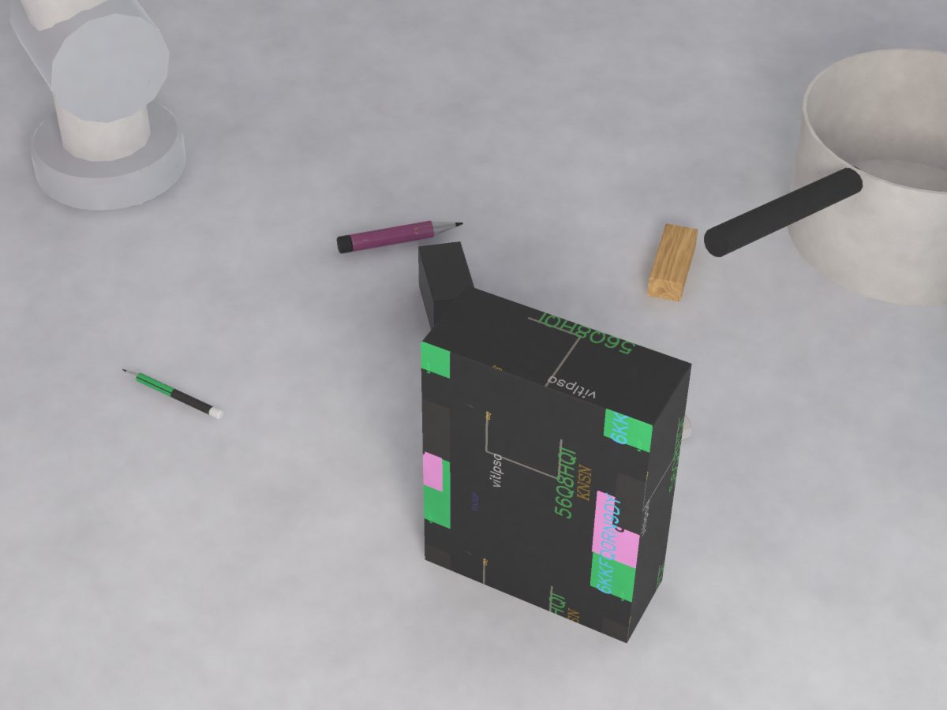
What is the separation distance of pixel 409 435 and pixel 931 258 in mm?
434

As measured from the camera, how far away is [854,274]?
1326mm

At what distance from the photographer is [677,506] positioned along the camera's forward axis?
1.168 m

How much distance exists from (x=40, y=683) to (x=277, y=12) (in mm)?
806

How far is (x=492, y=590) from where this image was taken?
1.112 meters

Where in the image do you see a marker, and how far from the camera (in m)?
(392, 235), 1.366 m

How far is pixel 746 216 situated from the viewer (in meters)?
1.184

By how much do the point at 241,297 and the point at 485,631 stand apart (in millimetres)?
384

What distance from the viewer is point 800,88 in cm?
154.8

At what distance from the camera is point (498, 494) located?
1.046m

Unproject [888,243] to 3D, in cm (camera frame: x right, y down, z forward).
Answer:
(32.5, -8.7, 128.9)

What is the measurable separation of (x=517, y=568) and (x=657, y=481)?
13.4 cm

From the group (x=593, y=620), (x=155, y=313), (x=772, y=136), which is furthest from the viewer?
(x=772, y=136)

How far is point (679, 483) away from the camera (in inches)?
46.60

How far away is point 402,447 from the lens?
47.54 inches

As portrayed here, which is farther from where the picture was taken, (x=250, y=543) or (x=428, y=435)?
(x=250, y=543)

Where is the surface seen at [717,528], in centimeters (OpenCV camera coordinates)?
(17.1, 12.2, 115.3)

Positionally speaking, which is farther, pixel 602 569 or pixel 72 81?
pixel 72 81
